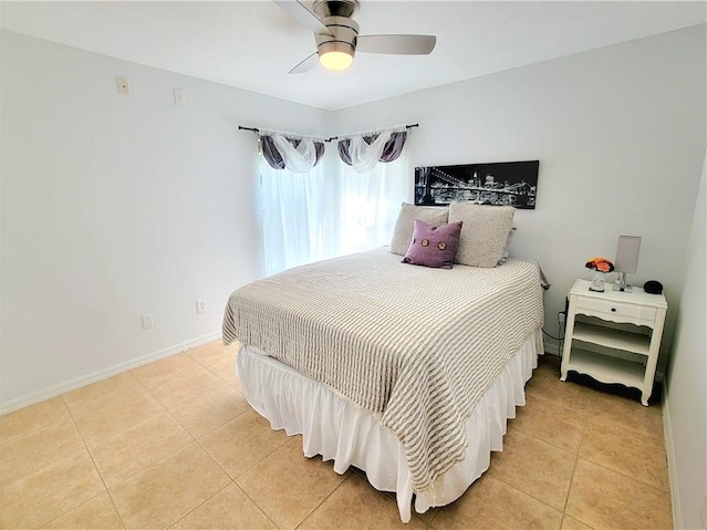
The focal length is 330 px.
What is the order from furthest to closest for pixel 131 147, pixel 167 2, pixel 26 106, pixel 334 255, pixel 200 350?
pixel 334 255, pixel 200 350, pixel 131 147, pixel 26 106, pixel 167 2

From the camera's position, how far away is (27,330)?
214cm

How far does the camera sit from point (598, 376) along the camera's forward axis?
2224 mm

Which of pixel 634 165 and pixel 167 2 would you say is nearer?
pixel 167 2

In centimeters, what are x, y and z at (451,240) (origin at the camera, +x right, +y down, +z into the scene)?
(74, -18, 248)

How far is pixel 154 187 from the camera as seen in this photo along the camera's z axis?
260 centimetres

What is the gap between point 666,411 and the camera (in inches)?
77.3

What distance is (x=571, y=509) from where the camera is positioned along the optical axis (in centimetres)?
141

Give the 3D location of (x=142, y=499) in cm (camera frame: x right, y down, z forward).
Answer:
(-96, 106, 149)

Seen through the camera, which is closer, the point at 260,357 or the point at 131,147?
the point at 260,357

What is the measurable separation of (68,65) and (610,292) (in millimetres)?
3834

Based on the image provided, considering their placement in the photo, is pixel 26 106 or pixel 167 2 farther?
pixel 26 106

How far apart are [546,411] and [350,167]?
298 cm

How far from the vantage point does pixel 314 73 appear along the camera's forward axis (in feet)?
8.98

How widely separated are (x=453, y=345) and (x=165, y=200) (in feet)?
8.15

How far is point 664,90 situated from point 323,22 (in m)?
2.17

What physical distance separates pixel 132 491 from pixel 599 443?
237 centimetres

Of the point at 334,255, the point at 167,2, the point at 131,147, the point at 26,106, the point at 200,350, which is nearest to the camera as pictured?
the point at 167,2

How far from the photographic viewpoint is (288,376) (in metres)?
1.81

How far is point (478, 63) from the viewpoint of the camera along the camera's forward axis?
2511 millimetres

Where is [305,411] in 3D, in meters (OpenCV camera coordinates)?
(-0.25, 0.76, 1.73)

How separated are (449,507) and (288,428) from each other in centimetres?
92

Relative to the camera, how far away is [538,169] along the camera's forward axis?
2610 mm
